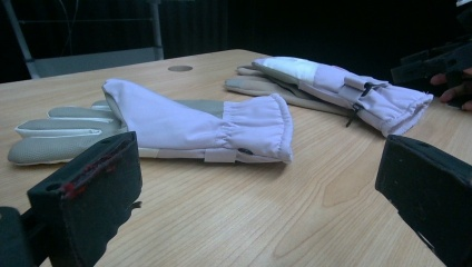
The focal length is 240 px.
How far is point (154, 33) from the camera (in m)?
1.069
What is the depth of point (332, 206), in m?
0.178
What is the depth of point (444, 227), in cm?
6.3
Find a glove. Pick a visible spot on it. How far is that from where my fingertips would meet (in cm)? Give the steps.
Where the fingertips would meet: pixel (256, 149), depth ≈ 11.4 cm
Glove: pixel (391, 106), depth ≈ 27.0 cm
Ahead = object depth - fingertip depth = 27.0 - 11.4 = 15.6 cm
Right of the fingertips ≈ 16.5 cm
Down from the fingertips ≈ -3.8 cm
Total distance = √(ahead² + right² + down²) = √(15.6² + 16.5² + (-3.8)²) = 23.0 cm
